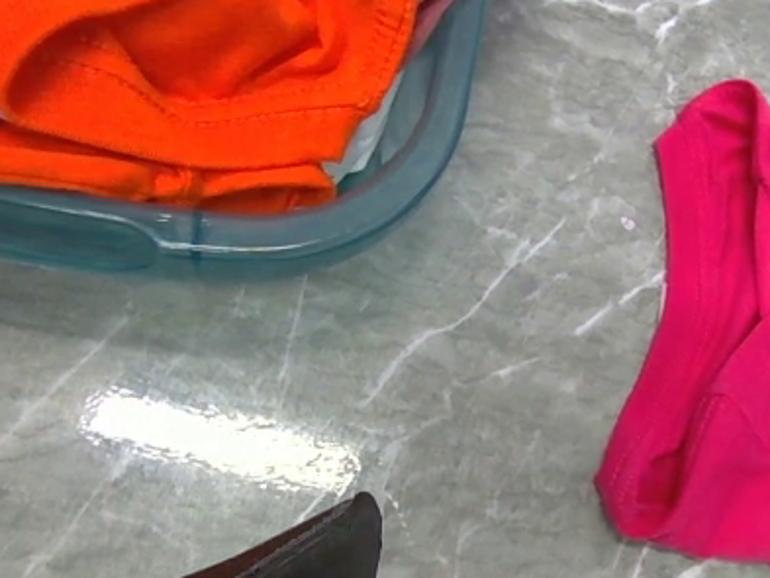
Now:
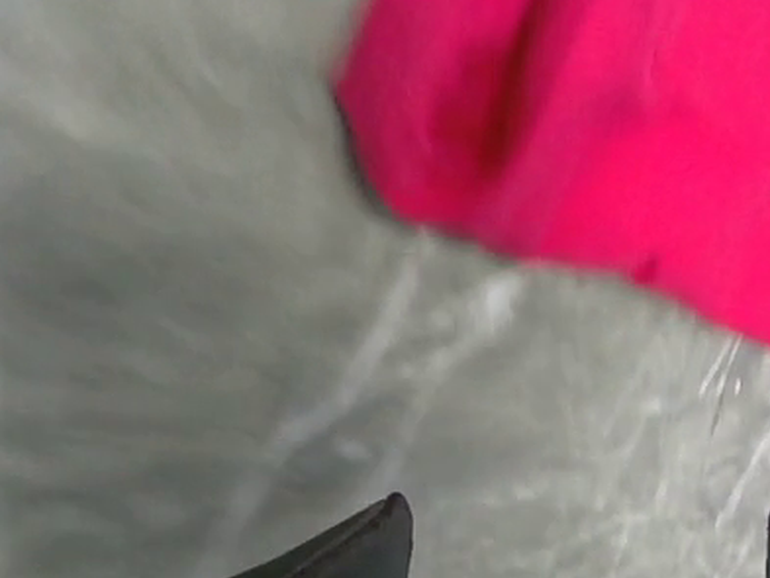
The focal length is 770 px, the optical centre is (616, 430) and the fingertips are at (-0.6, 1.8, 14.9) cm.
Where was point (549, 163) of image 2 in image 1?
[704, 503]
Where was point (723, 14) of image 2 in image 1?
out of view
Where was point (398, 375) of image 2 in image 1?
out of view
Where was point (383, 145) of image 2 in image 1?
[615, 505]
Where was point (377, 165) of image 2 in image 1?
[614, 514]
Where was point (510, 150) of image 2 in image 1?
[679, 499]
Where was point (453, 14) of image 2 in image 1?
[646, 440]
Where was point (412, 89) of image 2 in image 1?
[626, 477]
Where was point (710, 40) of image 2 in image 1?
out of view
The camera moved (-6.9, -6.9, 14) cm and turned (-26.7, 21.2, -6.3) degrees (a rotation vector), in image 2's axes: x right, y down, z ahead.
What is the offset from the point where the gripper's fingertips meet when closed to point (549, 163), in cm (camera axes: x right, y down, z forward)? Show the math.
Same point in image 1: (704, 503)
Lens distortion: small
Without the rotation = (704, 503) rotated by (26.7, -21.2, 6.3) degrees = (418, 116)
Disparity in x = 418 - 549 = -131 px
Pixels from centre = 418 - 616 = -198 px
Depth = (focal length * move right - pixels from centre * move ahead) / disparity = (770 * (-6.9) - (-198) * 14) / (-131) = (-5313 - (-2772)) / (-131) = -2541 / (-131) = 19.4 cm
Right of the camera = (x - centre x) * depth / focal length = (549 - 616) * 19.4 / 770 = -1.7 cm
Down from the camera = (y - centre y) * depth / focal length = (163 - 430) * 19.4 / 770 = -6.7 cm
Offset = (right, down, depth) - fingertips = (-1.7, -6.7, 19.4) - (-0.6, 1.8, 14.9) = (-1.1, -8.5, 4.5) cm
Between the fingers? no
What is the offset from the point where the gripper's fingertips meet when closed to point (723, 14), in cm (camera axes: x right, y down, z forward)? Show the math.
Same point in image 1: out of view, so can't triangulate
Estimated depth ~ 22.8 cm
Right of the camera = (x - centre x) * depth / focal length = (723 - 616) * 22.8 / 770 = 3.2 cm
Down from the camera = (y - centre y) * depth / focal length = (14 - 430) * 22.8 / 770 = -12.3 cm
Offset = (right, down, depth) - fingertips = (3.2, -12.3, 22.8) - (-0.6, 1.8, 14.9) = (3.8, -14.1, 7.9) cm
Between the fingers? no
